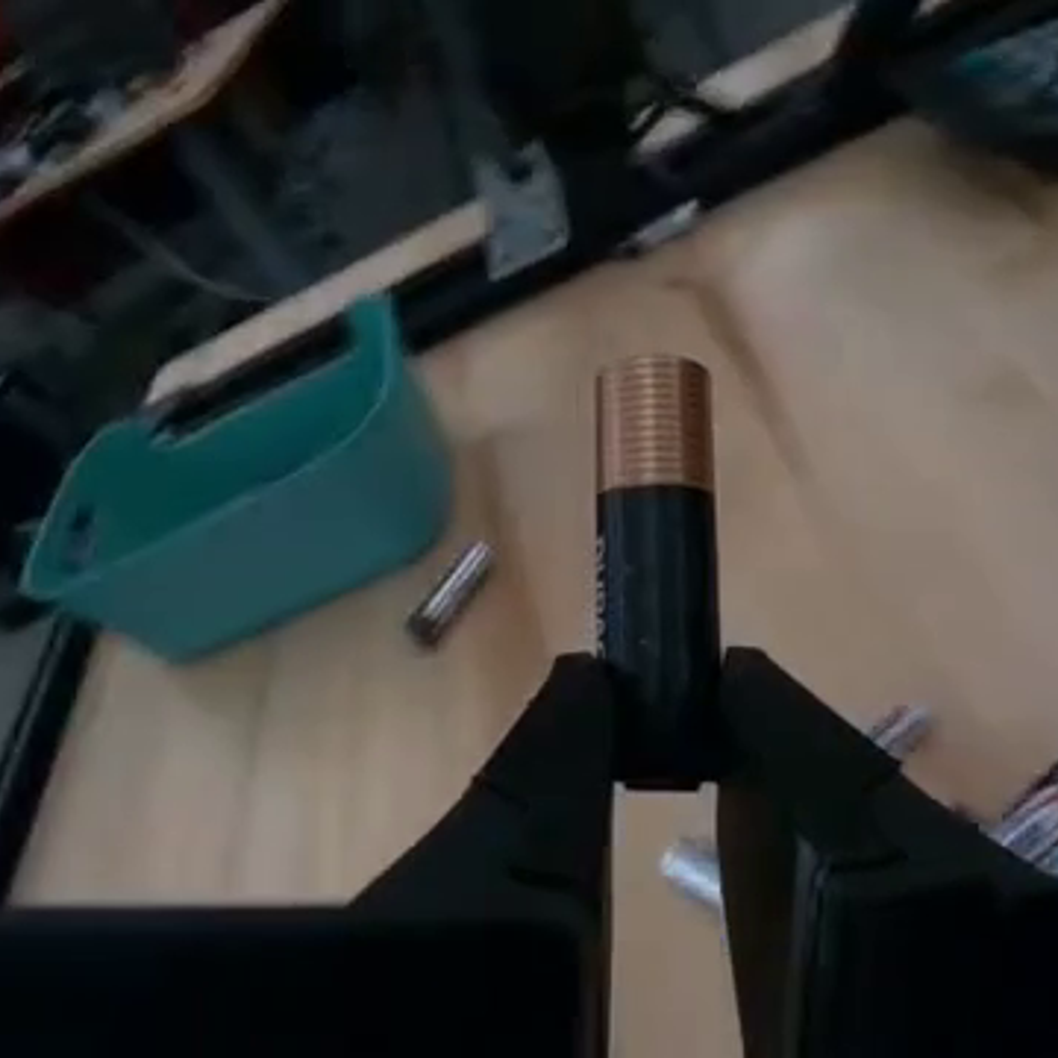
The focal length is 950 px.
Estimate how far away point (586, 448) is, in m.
0.452
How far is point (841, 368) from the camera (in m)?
0.409
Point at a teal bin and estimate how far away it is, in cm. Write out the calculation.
Position in the image: (227, 515)
Edge pixels: (45, 599), (429, 409)
Size in the image = √((429 - 45)² + (599 - 409)²) = 428 px
Physical size ≈ 19.3 cm
Depth = focal length × physical size / size in the image = 950 × 19.3 / 428 = 42.8 cm
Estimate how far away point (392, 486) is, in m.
0.424
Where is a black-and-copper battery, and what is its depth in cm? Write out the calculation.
Position in the image: (659, 601)
Edge pixels: (651, 356), (662, 788)
Size in the image = √((662 - 651)² + (788 - 356)²) = 432 px
Physical size ≈ 4.9 cm
Depth = focal length × physical size / size in the image = 950 × 4.9 / 432 = 10.8 cm
